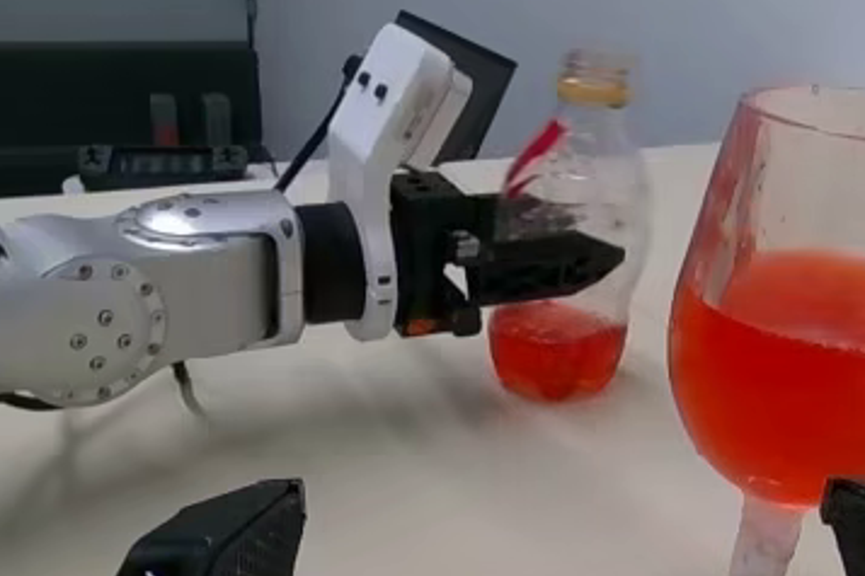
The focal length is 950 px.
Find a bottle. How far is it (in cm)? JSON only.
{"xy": [580, 175], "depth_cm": 39.1}
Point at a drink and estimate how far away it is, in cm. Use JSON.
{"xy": [810, 381], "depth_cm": 19.1}
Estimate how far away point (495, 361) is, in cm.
44.7
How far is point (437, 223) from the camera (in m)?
0.383
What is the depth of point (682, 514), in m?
0.368
